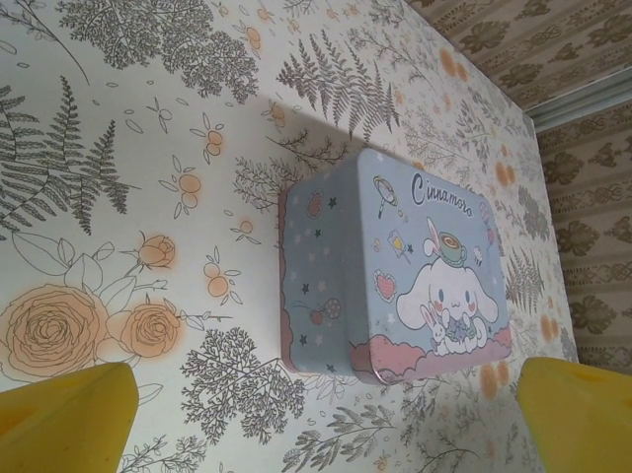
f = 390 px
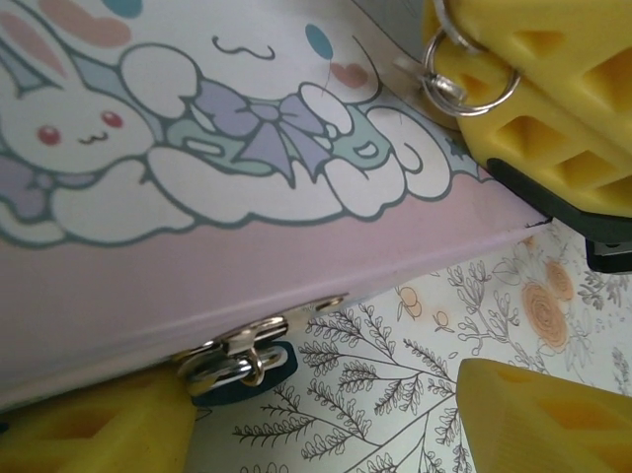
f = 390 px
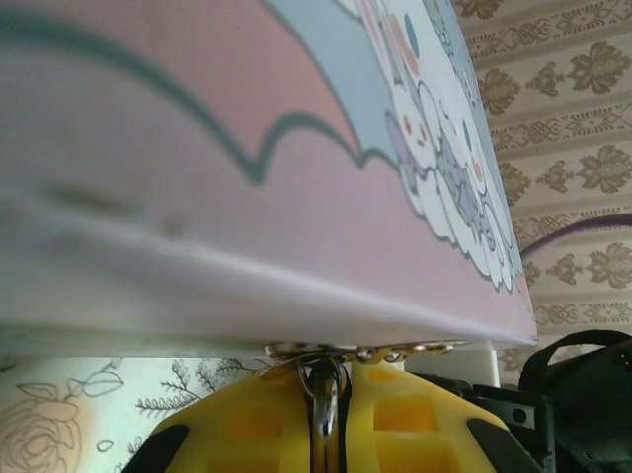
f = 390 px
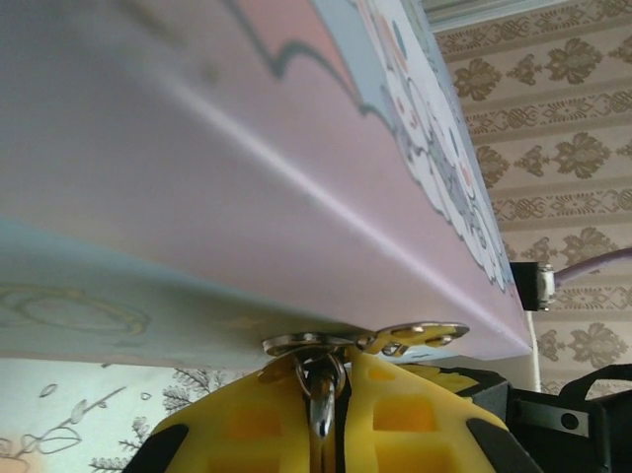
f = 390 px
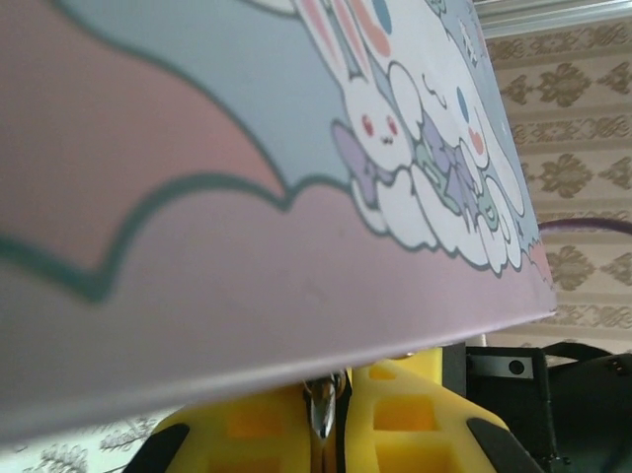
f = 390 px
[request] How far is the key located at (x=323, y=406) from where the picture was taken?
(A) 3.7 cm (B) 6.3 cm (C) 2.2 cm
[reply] (B)
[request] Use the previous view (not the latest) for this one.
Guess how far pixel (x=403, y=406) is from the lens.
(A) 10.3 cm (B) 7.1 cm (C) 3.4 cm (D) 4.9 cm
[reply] (B)
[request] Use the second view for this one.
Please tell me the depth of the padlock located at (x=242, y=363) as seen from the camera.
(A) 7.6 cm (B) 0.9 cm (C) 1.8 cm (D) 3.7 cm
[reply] (A)
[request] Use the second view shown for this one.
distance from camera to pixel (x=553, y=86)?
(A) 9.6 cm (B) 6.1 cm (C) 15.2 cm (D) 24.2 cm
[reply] (B)
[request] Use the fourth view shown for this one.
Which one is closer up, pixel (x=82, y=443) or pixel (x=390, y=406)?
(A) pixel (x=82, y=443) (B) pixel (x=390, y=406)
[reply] (B)
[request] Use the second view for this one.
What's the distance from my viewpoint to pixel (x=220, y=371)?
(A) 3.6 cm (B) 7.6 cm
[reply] (B)
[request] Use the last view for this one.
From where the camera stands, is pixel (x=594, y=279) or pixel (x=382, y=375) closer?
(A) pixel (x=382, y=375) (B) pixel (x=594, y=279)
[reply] (A)
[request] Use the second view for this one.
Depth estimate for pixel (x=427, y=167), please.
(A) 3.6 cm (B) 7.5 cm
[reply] (B)
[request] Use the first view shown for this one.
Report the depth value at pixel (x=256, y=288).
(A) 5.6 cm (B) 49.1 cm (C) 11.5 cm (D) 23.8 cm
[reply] (D)
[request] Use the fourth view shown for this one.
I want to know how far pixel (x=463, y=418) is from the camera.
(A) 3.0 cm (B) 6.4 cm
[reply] (B)
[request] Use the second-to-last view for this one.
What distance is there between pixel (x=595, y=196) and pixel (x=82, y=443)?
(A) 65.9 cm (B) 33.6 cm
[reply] (A)
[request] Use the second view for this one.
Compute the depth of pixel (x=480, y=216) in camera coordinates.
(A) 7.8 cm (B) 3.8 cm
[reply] (A)
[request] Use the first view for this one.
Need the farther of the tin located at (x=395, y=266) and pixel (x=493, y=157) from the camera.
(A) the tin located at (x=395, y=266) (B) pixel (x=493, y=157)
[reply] (B)
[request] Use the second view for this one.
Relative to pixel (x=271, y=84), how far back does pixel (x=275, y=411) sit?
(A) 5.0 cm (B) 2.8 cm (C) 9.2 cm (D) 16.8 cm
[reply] (A)
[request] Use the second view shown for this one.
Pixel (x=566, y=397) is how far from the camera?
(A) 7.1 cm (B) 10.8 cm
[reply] (A)
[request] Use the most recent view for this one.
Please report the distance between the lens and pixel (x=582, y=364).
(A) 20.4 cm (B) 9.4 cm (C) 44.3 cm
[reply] (A)
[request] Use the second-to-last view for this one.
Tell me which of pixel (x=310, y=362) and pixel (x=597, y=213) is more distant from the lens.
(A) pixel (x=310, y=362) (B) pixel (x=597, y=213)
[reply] (B)
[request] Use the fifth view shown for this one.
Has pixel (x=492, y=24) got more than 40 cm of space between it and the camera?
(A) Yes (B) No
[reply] (A)
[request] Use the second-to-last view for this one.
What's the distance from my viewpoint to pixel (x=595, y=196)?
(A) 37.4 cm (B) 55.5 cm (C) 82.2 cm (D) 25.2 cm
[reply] (B)
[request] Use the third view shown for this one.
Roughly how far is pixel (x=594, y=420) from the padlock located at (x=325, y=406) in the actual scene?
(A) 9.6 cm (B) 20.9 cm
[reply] (B)
